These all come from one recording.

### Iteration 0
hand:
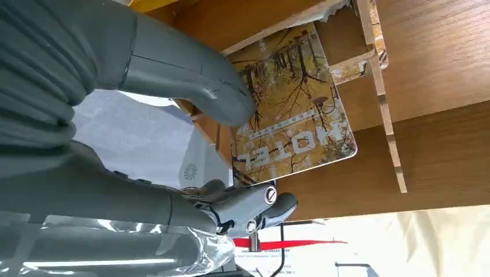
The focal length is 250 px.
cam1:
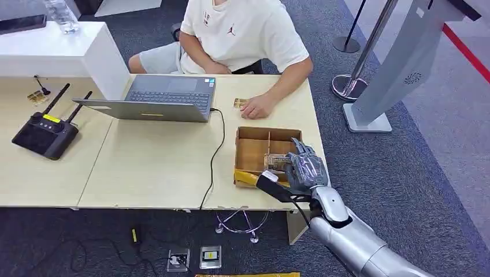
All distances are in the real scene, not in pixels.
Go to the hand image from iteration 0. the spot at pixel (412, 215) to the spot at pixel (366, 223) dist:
9.6 cm

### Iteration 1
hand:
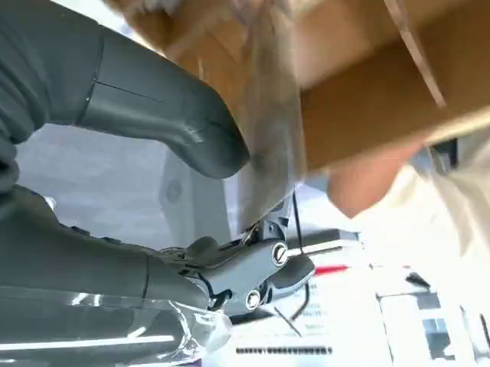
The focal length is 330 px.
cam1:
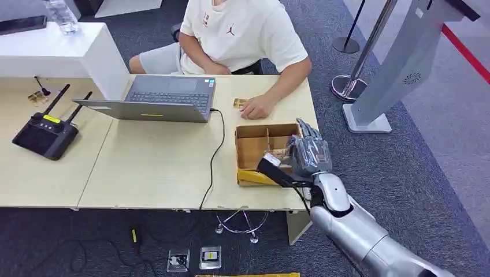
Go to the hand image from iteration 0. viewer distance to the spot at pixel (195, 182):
128.7 cm
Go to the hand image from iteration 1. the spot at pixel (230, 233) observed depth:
135.5 cm
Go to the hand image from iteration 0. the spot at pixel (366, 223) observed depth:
53.8 cm
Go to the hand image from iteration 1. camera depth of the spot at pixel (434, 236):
53.7 cm
